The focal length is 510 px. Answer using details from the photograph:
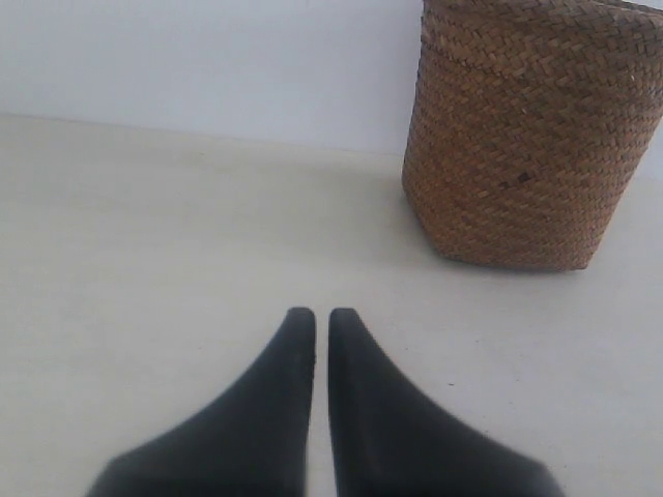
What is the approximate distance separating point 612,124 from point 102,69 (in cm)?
57.8

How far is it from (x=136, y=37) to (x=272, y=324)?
16.96 inches

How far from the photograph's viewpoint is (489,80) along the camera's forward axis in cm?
42.6

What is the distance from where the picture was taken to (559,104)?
16.08 inches

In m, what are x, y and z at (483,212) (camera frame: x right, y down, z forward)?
(0.144, -0.012, 0.480)

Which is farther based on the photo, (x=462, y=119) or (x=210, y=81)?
(x=210, y=81)

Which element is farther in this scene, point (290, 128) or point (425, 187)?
point (290, 128)

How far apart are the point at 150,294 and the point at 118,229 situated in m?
0.106

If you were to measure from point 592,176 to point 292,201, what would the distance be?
29.9 cm

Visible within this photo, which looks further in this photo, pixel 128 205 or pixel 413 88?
pixel 413 88

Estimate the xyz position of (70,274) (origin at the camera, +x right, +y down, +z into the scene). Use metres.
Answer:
(-0.213, 0.041, 0.424)

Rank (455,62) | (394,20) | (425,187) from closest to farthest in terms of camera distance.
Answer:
1. (455,62)
2. (425,187)
3. (394,20)

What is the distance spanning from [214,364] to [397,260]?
0.212m

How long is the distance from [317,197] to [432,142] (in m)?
0.155

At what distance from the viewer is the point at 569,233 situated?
479 mm

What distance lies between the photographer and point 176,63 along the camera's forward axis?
650mm

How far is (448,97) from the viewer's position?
46.5 centimetres

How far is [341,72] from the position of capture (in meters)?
0.664

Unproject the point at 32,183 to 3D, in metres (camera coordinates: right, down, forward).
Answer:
(-0.312, -0.044, 0.540)

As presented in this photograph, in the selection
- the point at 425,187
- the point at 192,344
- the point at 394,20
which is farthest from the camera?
the point at 394,20

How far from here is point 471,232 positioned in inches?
19.45

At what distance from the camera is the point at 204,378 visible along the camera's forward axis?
0.348 metres

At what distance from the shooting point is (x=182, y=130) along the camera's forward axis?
69.8 centimetres
